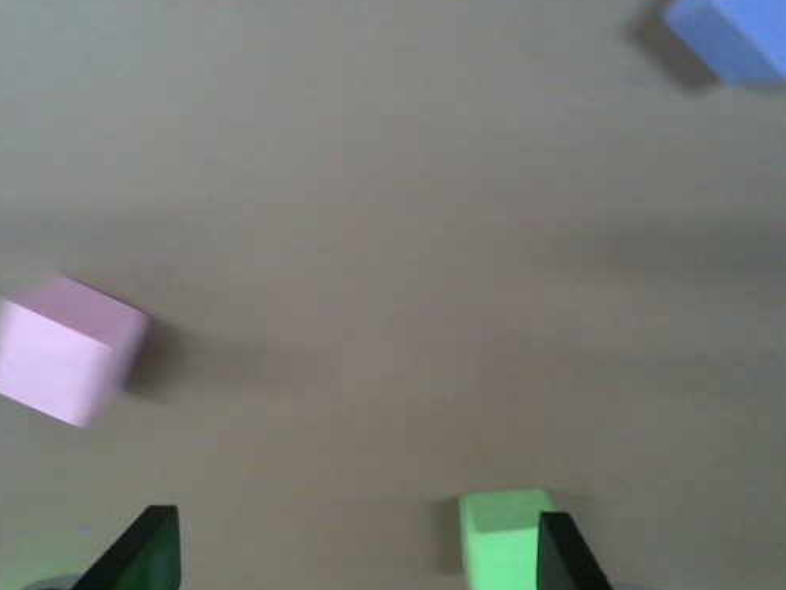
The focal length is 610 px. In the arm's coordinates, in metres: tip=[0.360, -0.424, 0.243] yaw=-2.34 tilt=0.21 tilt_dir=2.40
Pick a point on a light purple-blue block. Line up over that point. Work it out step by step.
Light purple-blue block: pixel (63, 339)
Where the gripper would land: (379, 295)
Offset right in the picture ≈ -0.183 m
Offset up in the picture ≈ -0.008 m
Picture right, in the arm's axes = (cos(yaw), sin(yaw)) = (cos(-2.34), sin(-2.34)) = (-0.696, -0.718)
Picture up, in the arm's axes = (-sin(yaw), cos(yaw)) = (0.718, -0.696)
Move = offset right × picture right + offset up × picture up = -0.183 × (-0.696, -0.718) + (-0.008) × (0.718, -0.696) = (0.122, 0.137) m
Goal = tip + move = (0.360, -0.424) + (0.122, 0.137) = (0.482, -0.287) m
Length of the move = √(0.122² + 0.137²) = 0.183 m
Already lined up (within 0.02 m)? 0.183 ≥ 0.02, so no
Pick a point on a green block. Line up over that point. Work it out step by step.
Green block: pixel (499, 523)
Where the gripper would land: (379, 295)
Offset right in the picture ≈ 0.077 m
Offset up in the picture ≈ -0.149 m
Picture right, in the arm's axes = (cos(yaw), sin(yaw)) = (cos(-2.34), sin(-2.34)) = (-0.696, -0.718)
Picture up, in the arm's axes = (-sin(yaw), cos(yaw)) = (0.718, -0.696)
Move = offset right × picture right + offset up × picture up = 0.077 × (-0.696, -0.718) + (-0.149) × (0.718, -0.696) = (-0.161, 0.048) m
Goal = tip + move = (0.360, -0.424) + (-0.161, 0.048) = (0.199, -0.376) m
Length of the move = √((-0.161)² + 0.048²) = 0.168 m
Already lined up (within 0.02 m)? 0.168 ≥ 0.02, so no
